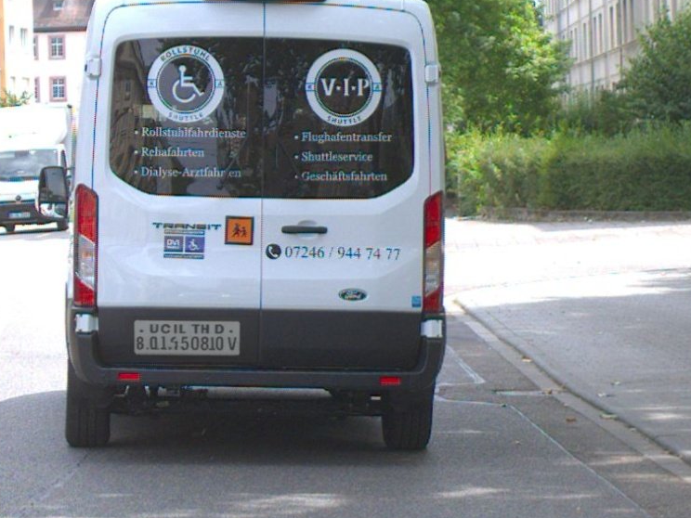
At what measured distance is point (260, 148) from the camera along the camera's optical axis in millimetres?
15916

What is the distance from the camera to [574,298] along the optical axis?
100 ft

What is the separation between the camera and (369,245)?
16021mm

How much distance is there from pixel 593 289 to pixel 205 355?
16.2 metres

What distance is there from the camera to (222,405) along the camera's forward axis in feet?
55.7

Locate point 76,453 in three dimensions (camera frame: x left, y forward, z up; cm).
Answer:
(142, 1682, -102)

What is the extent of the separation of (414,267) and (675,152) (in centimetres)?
3876

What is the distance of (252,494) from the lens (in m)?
14.9

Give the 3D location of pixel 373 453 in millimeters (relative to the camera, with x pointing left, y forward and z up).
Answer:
(-150, 17177, -1040)

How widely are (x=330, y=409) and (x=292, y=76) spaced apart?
2038mm

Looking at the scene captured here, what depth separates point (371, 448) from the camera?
17227 millimetres

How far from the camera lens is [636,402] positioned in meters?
20.5

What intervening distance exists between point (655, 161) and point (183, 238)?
3951 cm

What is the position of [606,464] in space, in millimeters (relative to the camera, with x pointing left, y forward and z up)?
(-1355, 16624, -1063)

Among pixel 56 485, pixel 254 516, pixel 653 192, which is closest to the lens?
pixel 254 516

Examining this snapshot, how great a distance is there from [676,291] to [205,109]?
15817 millimetres

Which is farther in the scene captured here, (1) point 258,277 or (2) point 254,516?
(1) point 258,277

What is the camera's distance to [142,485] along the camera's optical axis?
15319 mm

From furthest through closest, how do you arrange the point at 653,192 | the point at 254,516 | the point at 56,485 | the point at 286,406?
the point at 653,192 → the point at 286,406 → the point at 56,485 → the point at 254,516

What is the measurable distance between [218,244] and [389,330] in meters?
0.96

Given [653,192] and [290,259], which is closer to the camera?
[290,259]

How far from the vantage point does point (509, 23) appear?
7398cm
